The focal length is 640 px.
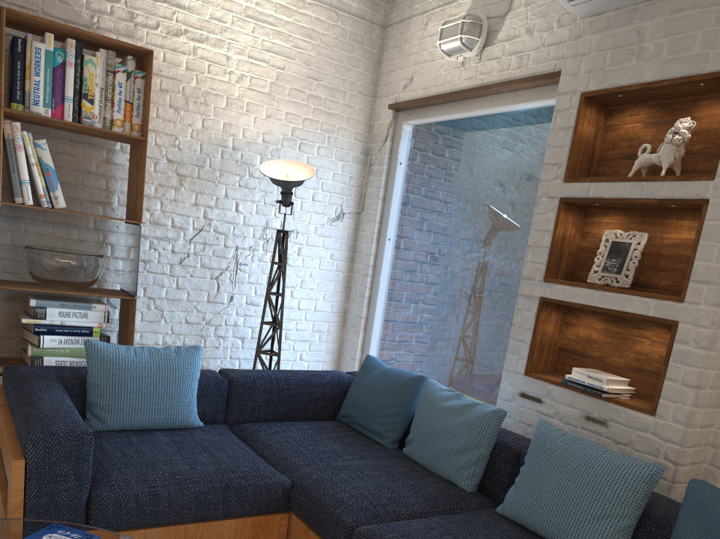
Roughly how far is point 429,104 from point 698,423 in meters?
2.56

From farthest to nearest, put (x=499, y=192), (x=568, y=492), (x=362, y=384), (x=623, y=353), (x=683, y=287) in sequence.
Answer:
1. (x=499, y=192)
2. (x=362, y=384)
3. (x=623, y=353)
4. (x=683, y=287)
5. (x=568, y=492)

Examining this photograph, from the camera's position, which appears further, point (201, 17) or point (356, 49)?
point (356, 49)

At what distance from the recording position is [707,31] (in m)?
2.48

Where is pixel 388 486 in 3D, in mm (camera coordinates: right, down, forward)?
(119, 882, 2507)

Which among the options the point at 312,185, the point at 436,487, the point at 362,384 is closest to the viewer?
the point at 436,487

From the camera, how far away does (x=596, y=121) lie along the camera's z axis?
297 cm

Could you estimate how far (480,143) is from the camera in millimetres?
3843

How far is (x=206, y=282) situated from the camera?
13.5 feet

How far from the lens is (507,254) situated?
139 inches

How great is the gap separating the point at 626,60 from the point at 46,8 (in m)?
2.84

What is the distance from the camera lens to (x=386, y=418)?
10.2 feet

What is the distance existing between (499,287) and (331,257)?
143 cm

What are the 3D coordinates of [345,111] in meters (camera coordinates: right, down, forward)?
(-0.10, -1.03, 4.55)

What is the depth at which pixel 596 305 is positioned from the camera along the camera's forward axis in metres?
2.69

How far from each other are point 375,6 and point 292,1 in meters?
0.61

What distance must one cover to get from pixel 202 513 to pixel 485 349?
74.2 inches

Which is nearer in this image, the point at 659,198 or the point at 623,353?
the point at 659,198

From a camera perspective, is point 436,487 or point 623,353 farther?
point 623,353

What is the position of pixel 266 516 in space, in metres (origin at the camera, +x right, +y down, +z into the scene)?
(-0.39, 1.00, 2.48)

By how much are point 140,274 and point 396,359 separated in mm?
1711

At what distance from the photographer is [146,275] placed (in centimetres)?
392

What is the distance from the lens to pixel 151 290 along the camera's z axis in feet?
12.9
